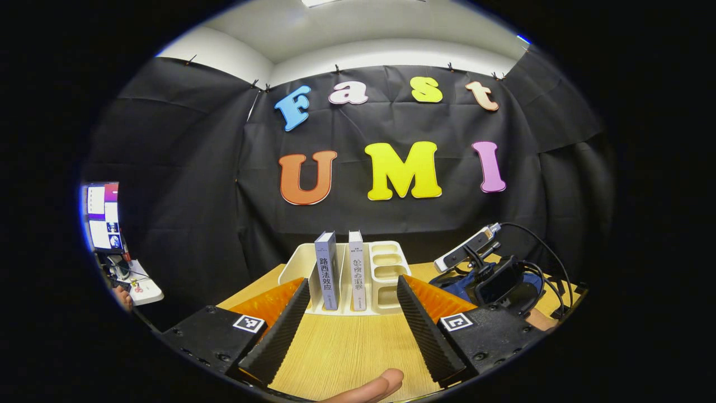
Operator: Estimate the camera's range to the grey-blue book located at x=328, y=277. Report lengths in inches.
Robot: Approximately 15.8 inches.
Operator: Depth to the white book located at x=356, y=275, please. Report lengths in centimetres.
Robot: Looks like 39.8 centimetres.
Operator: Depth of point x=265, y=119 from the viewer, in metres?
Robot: Around 0.847 metres.
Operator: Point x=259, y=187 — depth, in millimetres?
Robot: It's roughly 809 millimetres from the lens.
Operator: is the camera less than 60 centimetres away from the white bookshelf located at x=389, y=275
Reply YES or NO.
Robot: YES
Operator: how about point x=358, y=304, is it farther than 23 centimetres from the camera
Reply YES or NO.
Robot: YES
